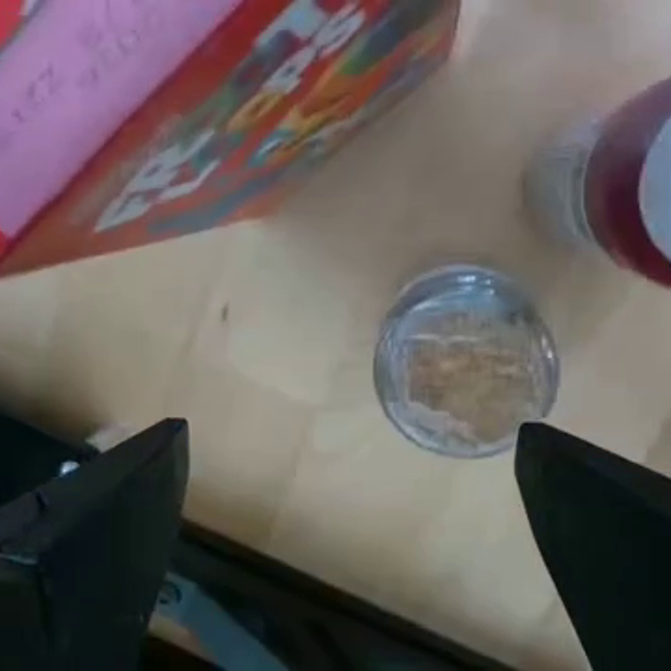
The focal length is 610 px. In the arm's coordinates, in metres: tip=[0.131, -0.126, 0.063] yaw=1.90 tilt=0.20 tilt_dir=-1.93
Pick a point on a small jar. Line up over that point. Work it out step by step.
Small jar: pixel (465, 360)
Spot straight below the gripper: (368, 347)
Offset right in the image ≈ 0.022 m
Offset up in the image ≈ 0.012 m (measured parallel to the ground, though from here the point appears below the landing spot)
Image right, in the arm's axes = (cos(yaw), sin(yaw)) = (cos(1.90), sin(1.90)) = (-0.323, 0.946)
Image up, in the arm's axes = (-sin(yaw), cos(yaw)) = (-0.946, -0.323)
Move = offset right · image right + offset up · image up = 0.022 · (-0.323, 0.946) + 0.012 · (-0.946, -0.323) = (-0.018, 0.017) m
Target = tip + move = (0.131, -0.126) + (-0.018, 0.017) = (0.113, -0.109) m
Length of the move = √((-0.018)² + 0.017²) = 0.025 m
Lined up already (within 0.02 m)? 0.025 ≥ 0.02, so no
